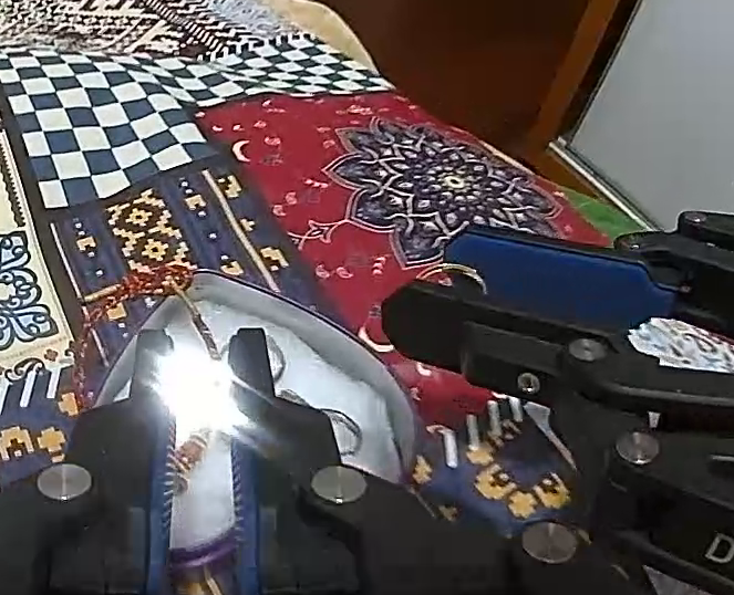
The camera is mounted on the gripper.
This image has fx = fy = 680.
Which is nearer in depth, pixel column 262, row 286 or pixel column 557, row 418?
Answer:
Pixel column 557, row 418.
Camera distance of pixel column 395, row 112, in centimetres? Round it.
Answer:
38 cm.
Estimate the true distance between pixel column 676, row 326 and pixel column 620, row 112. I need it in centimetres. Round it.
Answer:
102 cm.
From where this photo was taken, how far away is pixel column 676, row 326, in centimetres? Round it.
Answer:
31 cm.
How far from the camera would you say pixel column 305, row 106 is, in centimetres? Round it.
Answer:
35 cm.
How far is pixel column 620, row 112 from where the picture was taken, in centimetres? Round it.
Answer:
121 cm.
